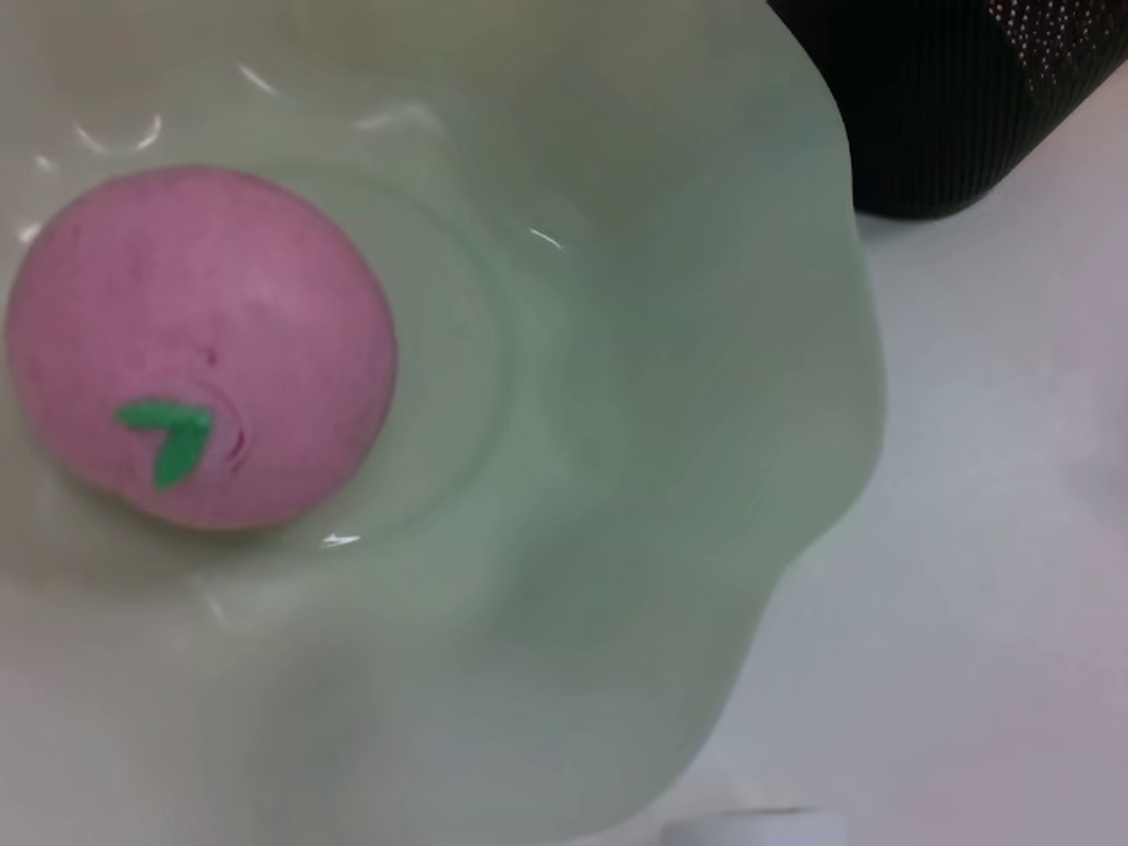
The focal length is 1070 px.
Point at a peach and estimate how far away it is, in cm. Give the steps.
Location: (200, 346)
Endpoints: (122, 498), (283, 189)
Size in pixels = √((283 - 122)² + (498 - 189)²) = 348 px
Physical size ≈ 6.2 cm
Distance from the camera = focal length × physical size / size in pixels = 1070 × 6.2 / 348 = 19.1 cm
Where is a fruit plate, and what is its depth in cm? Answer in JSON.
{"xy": [705, 443], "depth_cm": 21.4}
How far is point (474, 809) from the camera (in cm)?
17.0
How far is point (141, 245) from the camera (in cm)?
17.5
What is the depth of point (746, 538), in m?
0.19
